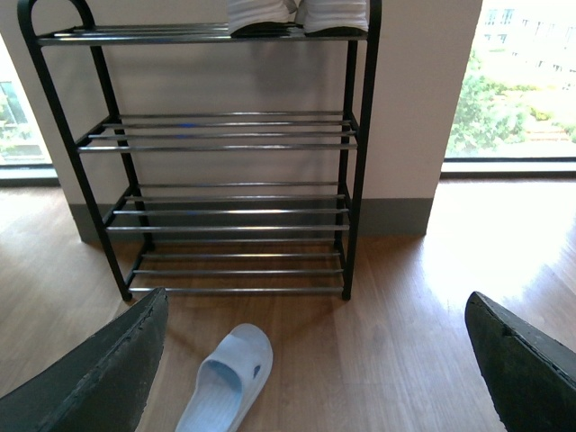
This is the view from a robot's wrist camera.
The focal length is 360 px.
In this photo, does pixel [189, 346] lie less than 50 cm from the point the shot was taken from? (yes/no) no
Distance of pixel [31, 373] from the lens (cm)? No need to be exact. about 63 cm
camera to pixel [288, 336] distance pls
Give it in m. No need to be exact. about 0.71 m
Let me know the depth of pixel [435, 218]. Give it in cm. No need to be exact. about 106 cm
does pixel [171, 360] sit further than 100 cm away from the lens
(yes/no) no
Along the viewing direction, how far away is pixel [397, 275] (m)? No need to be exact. about 0.85 m
